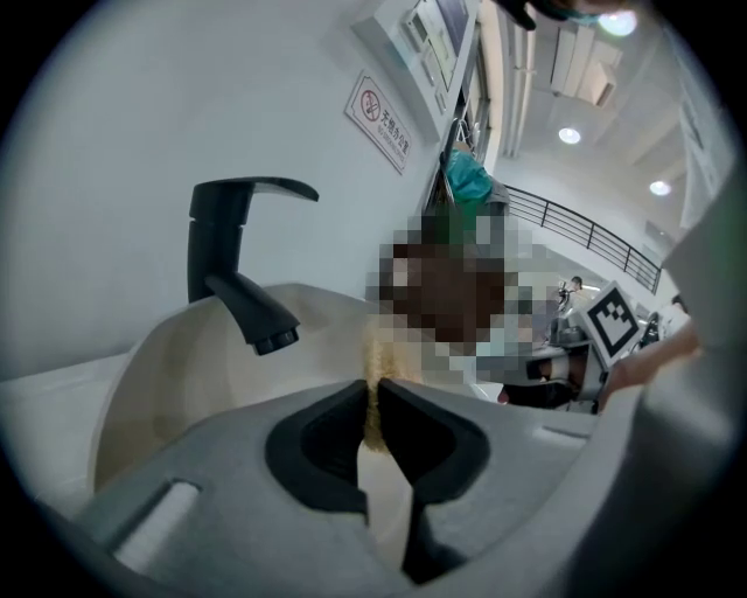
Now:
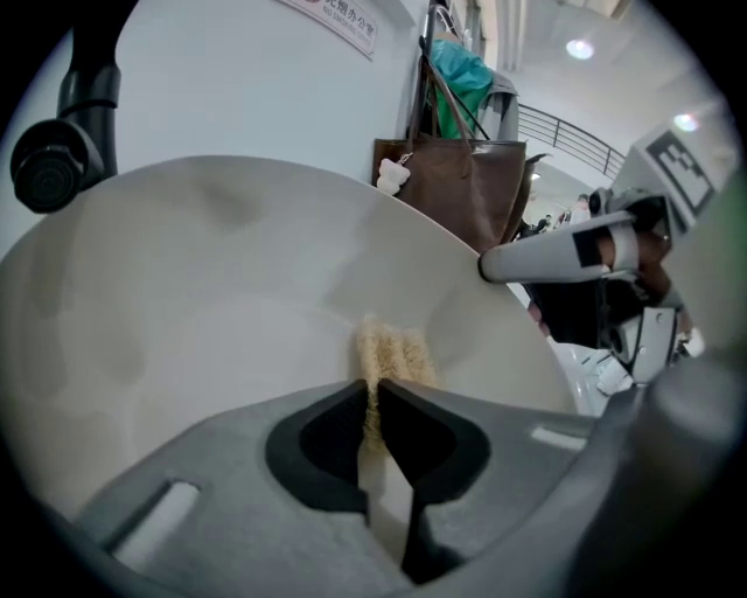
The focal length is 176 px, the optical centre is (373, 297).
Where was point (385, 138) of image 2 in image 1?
[399, 241]
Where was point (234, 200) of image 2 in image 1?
[314, 315]
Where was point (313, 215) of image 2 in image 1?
[359, 331]
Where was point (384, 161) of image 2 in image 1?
[396, 260]
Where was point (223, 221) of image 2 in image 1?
[304, 326]
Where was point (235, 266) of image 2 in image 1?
[305, 355]
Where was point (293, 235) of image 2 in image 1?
[345, 341]
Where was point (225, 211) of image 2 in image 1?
[307, 321]
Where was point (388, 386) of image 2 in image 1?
on the gripper
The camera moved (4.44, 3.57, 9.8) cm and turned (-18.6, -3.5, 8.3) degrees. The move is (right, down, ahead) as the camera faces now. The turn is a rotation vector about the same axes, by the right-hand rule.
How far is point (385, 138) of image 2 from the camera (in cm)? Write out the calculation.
Match in image 1: (399, 241)
Lens distortion: too large to triangulate
Estimated depth ~ 35.2 cm
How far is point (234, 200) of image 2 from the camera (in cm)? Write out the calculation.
Match in image 1: (314, 315)
Lens distortion: too large to triangulate
Estimated depth ~ 9.9 cm
